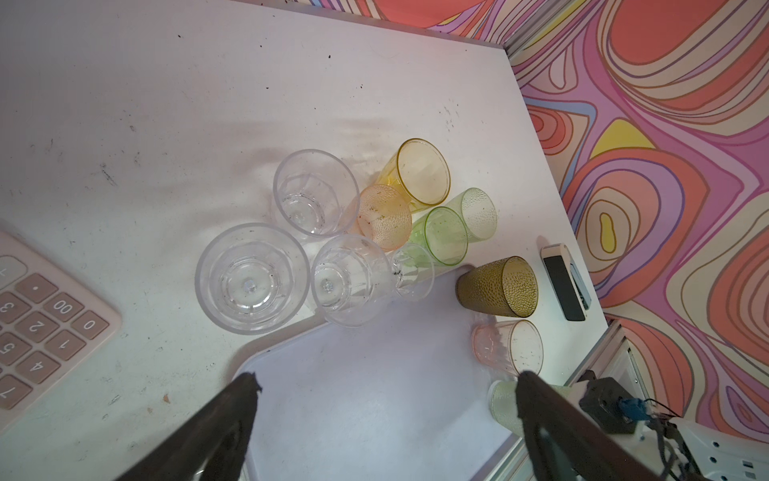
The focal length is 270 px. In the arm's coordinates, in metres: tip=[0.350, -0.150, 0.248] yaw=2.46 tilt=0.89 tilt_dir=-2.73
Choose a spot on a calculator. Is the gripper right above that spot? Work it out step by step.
Calculator: pixel (70, 324)
Where the gripper would land: (276, 348)
Error right in the image ≈ -0.156 m
Error up in the image ≈ 0.024 m
Image right, in the arm's axes = (cos(yaw), sin(yaw)) = (cos(2.46), sin(2.46)) = (-0.777, 0.630)
Image up, in the arm's axes = (-sin(yaw), cos(yaw)) = (-0.630, -0.777)
Move = error right × image right + error up × image up = -0.156 × (-0.777, 0.630) + 0.024 × (-0.630, -0.777) = (0.106, -0.117) m
Target = tip + move = (0.350, -0.150) + (0.106, -0.117) = (0.456, -0.267) m
Distance to move = √(0.106² + (-0.117)²) = 0.158 m
Lined up (within 0.02 m)? 0.158 ≥ 0.02, so no
